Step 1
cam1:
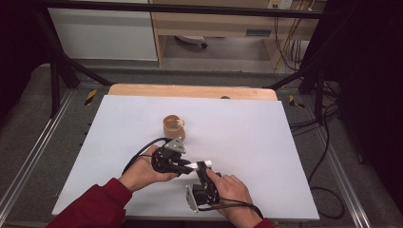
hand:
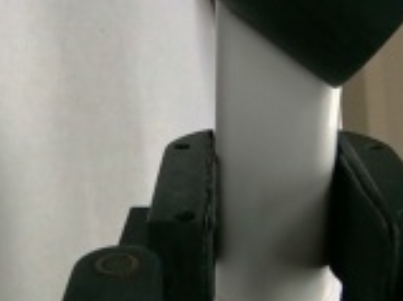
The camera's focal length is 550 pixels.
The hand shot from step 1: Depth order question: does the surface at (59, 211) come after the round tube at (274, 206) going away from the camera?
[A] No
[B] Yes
B

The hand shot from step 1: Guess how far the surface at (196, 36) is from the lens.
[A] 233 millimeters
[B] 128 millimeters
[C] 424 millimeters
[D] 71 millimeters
A

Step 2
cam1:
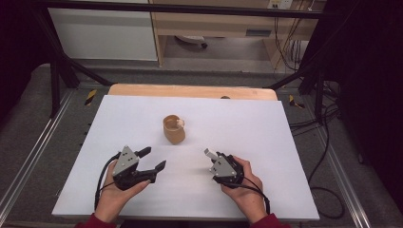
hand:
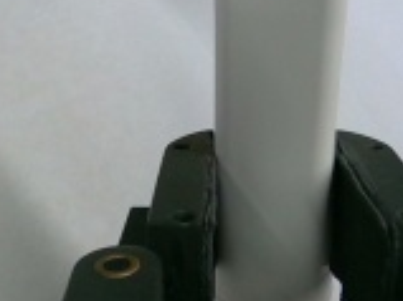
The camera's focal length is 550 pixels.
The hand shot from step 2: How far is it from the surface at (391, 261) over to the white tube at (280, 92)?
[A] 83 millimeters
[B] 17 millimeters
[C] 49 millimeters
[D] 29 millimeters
D

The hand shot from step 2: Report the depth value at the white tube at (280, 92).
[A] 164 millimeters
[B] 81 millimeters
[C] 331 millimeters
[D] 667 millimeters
B

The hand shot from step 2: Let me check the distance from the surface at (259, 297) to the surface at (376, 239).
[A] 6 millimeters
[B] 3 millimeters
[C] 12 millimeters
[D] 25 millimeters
D

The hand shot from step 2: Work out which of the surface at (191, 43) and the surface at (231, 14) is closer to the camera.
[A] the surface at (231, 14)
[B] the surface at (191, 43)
A

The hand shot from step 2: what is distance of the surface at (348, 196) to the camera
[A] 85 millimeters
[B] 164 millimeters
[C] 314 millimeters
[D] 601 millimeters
A

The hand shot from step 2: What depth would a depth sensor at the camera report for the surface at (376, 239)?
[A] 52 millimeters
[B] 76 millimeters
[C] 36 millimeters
B

